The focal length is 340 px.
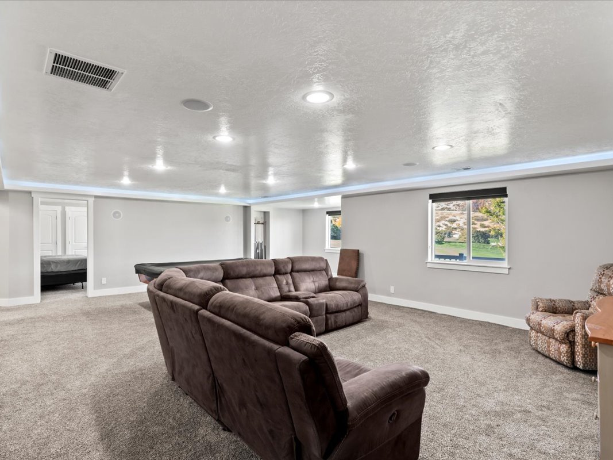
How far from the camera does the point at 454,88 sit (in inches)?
91.1

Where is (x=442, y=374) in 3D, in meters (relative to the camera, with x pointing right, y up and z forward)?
(1.29, -1.36, 3.26)

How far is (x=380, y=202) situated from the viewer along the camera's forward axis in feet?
22.0

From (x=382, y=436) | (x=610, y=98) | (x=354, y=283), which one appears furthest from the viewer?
(x=354, y=283)

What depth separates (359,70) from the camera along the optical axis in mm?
2049

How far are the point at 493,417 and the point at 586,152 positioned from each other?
330cm

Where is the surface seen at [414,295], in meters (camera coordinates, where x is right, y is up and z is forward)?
(1.95, -1.19, 6.21)

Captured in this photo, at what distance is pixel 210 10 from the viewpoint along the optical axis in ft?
4.85

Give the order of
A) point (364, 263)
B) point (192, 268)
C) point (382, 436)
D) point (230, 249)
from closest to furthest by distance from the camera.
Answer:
point (382, 436), point (192, 268), point (364, 263), point (230, 249)

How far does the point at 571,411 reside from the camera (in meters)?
2.59

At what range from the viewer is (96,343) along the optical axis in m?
4.09

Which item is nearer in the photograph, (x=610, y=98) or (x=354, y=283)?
(x=610, y=98)

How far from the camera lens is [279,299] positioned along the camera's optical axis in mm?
5023

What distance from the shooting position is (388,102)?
2.55 m

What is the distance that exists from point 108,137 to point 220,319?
2.53 m

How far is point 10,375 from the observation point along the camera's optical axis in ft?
10.4

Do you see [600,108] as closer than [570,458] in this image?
No

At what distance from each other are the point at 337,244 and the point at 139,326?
260 inches

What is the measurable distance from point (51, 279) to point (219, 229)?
4000 millimetres

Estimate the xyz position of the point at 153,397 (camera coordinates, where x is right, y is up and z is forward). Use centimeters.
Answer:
(-125, -136, 275)

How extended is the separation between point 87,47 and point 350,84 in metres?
1.51

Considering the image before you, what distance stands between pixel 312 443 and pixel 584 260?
4642 mm

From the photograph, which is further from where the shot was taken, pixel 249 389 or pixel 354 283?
pixel 354 283
